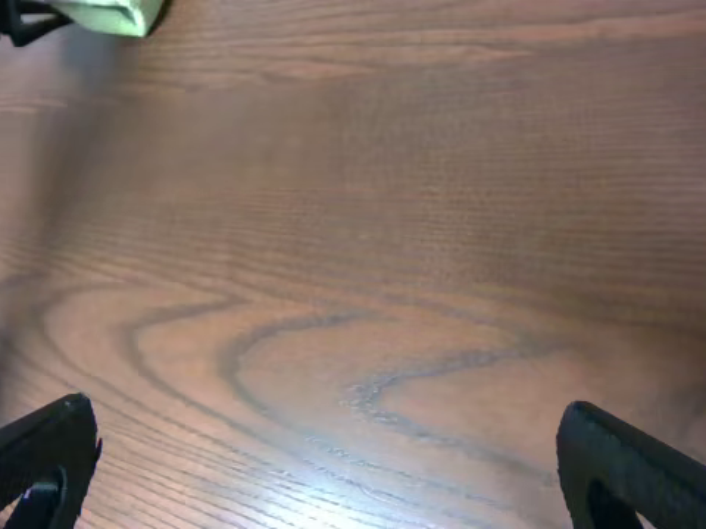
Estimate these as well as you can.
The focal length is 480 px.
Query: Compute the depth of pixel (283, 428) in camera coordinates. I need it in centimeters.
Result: 27.5 centimeters
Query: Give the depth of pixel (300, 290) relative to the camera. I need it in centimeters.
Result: 30.3 centimeters
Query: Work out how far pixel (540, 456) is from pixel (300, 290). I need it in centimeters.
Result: 16.0 centimeters
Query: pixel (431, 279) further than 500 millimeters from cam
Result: no
